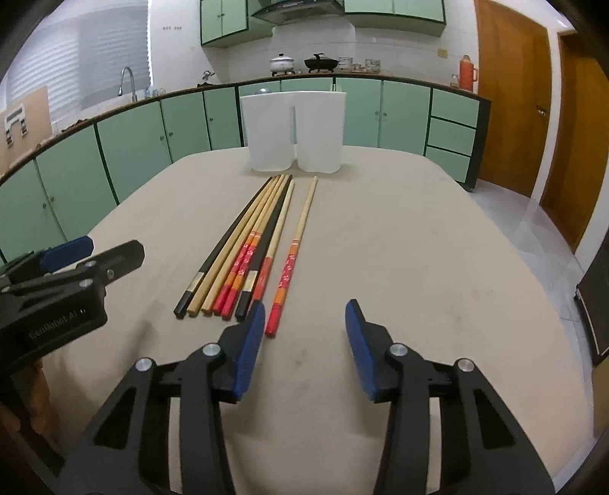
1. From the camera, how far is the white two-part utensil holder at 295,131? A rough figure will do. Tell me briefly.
The camera sees the white two-part utensil holder at 295,131 at a depth of 31 cm.
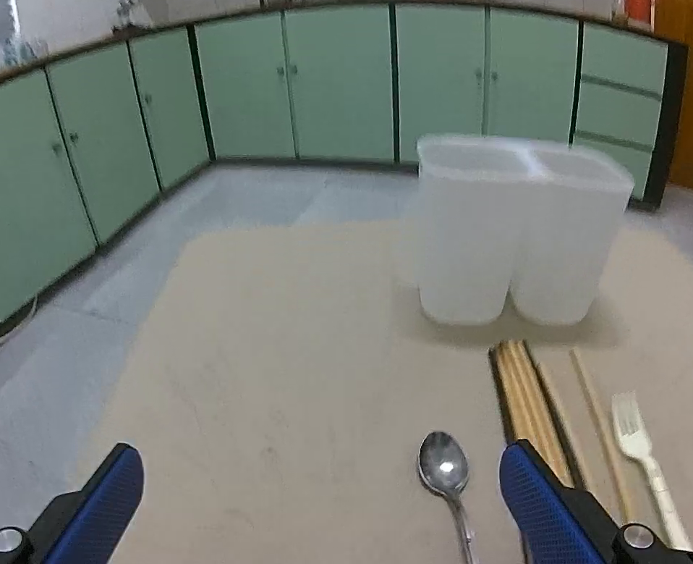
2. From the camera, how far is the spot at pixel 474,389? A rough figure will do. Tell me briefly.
The camera sees the spot at pixel 474,389 at a depth of 28 cm.
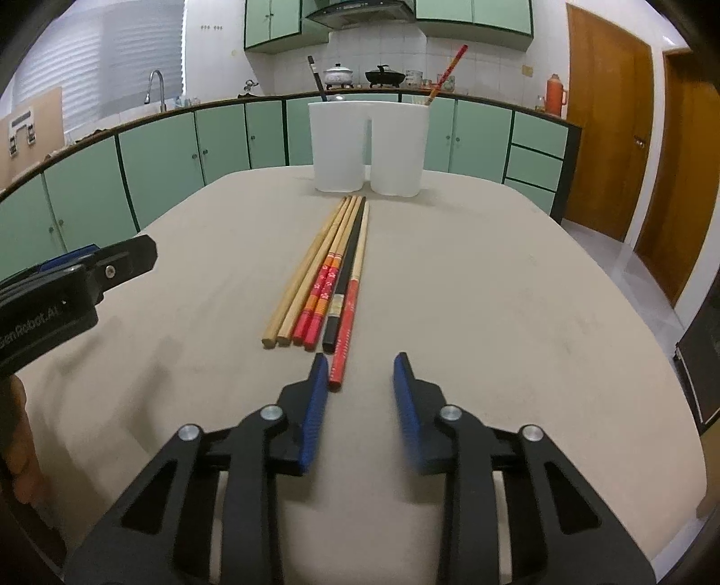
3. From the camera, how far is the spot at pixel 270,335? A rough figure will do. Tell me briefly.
The camera sees the spot at pixel 270,335 at a depth of 14 cm.
